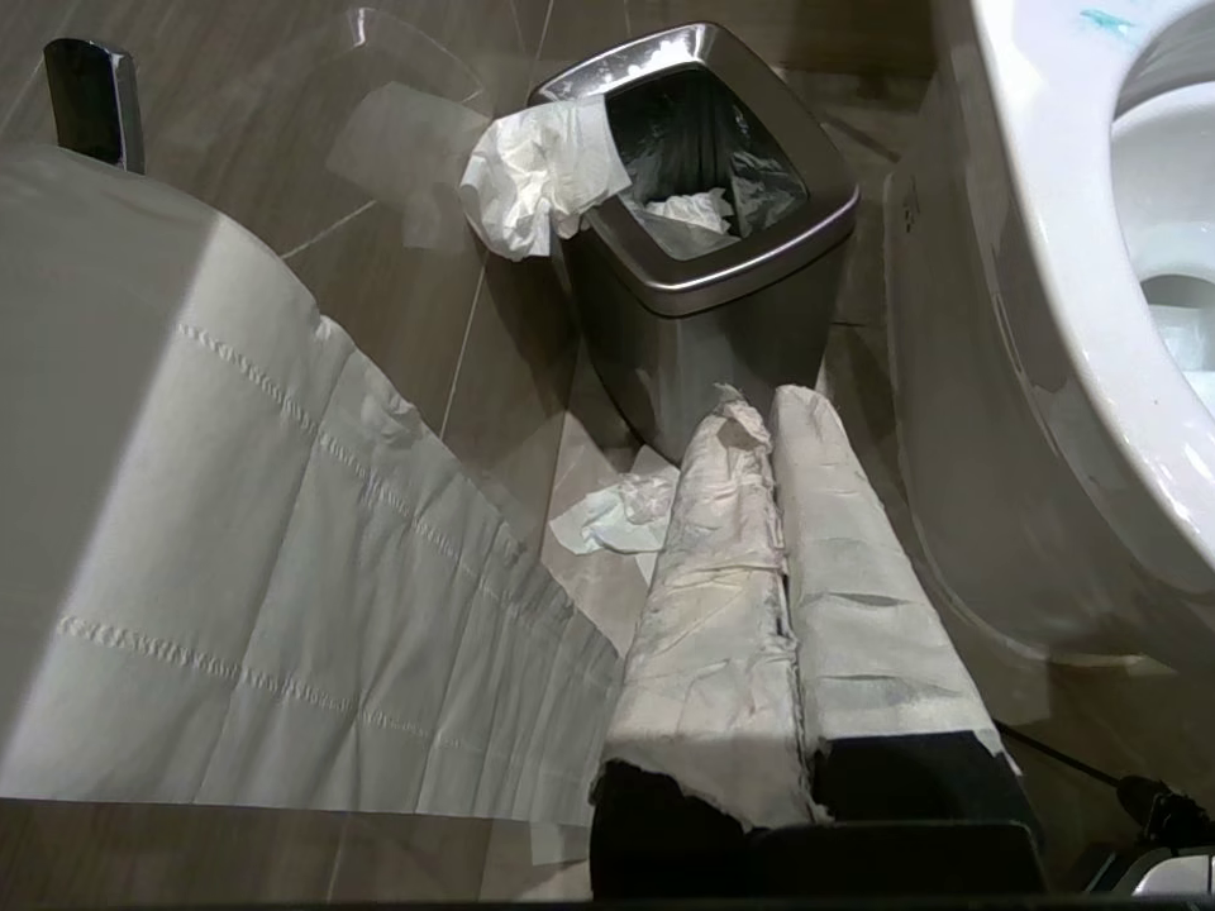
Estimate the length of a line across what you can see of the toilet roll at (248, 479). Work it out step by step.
Physical size ≈ 11.0 cm
Edges: (227, 803), (265, 244)
Apparent size = √((265 - 227)² + (803 - 244)²) = 560 px
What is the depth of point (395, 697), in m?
0.231
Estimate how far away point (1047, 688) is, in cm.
69.9
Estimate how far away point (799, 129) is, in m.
0.583
